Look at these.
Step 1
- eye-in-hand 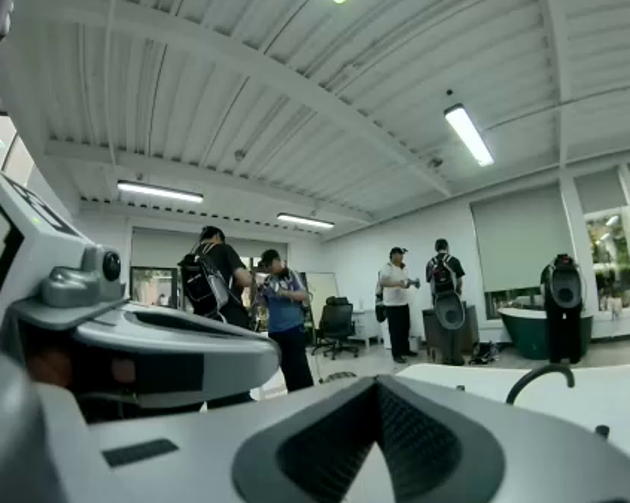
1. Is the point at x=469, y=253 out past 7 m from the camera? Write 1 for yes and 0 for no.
0
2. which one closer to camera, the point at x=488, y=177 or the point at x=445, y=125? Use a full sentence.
Depth-wise, of the point at x=488, y=177 and the point at x=445, y=125, the nearer is the point at x=445, y=125.
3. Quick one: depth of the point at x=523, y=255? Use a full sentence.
The distance from the camera to the point at x=523, y=255 is 2.52 m.
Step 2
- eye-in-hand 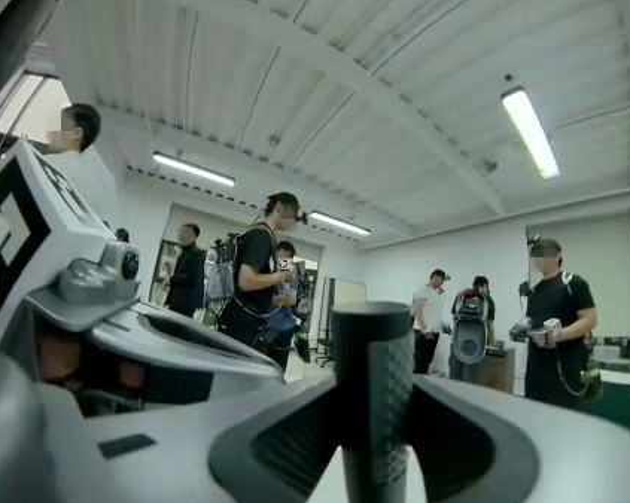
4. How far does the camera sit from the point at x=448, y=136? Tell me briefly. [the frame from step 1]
The depth at the point at x=448, y=136 is 2.21 m.
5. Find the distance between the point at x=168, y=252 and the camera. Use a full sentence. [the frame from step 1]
The distance between the lens and the point at x=168, y=252 is 4.36 m.
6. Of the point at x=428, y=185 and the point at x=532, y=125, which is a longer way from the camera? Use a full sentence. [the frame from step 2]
Depth comparison of the point at x=428, y=185 and the point at x=532, y=125: the farther is the point at x=428, y=185.
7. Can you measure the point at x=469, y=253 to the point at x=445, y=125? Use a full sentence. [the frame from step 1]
The point at x=445, y=125 lies at a distance from the point at x=469, y=253 of about 2.23 m.
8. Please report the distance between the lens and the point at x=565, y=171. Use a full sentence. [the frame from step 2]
The point at x=565, y=171 appears at a camera distance of 1.51 m.
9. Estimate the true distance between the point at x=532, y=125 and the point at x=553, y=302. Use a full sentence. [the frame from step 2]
The actual distance between the point at x=532, y=125 and the point at x=553, y=302 is close to 1.33 m.
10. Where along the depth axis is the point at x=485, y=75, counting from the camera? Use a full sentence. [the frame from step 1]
The point at x=485, y=75 appears at a camera distance of 1.32 m.
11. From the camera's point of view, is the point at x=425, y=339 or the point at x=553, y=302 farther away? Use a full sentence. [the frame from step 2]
Between the point at x=553, y=302 and the point at x=425, y=339, the greater distance from the camera belongs to the point at x=425, y=339.
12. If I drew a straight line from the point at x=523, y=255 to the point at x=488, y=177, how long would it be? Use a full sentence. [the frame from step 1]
The actual distance between the point at x=523, y=255 and the point at x=488, y=177 is close to 1.40 m.
